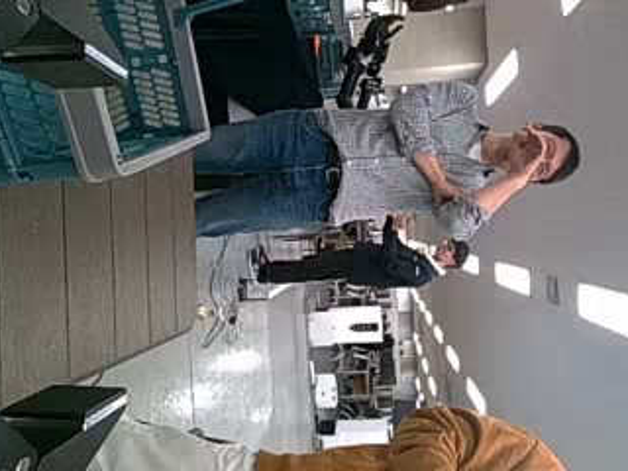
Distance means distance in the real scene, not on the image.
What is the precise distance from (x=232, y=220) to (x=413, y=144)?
23.94 inches

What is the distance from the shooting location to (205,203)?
138.9 cm

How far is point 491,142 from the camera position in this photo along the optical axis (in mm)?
1294

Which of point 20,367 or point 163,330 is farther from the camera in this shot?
point 163,330

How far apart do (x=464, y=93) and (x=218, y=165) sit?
0.805m

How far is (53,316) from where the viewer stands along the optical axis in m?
0.464

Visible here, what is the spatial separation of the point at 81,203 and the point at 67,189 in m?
0.026

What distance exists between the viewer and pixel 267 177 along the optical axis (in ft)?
4.362

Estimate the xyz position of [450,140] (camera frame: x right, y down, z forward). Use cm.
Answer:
(41.8, -29.2, 128.2)

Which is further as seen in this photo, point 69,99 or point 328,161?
point 328,161

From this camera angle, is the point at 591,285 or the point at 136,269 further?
the point at 591,285

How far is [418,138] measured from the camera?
4.022 feet

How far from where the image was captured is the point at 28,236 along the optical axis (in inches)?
17.24

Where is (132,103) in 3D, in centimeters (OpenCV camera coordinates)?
(-20.7, -15.2, 49.4)

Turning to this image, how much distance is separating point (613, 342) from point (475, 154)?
2.273m

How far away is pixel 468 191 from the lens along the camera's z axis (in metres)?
1.271

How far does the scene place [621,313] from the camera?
2634 millimetres
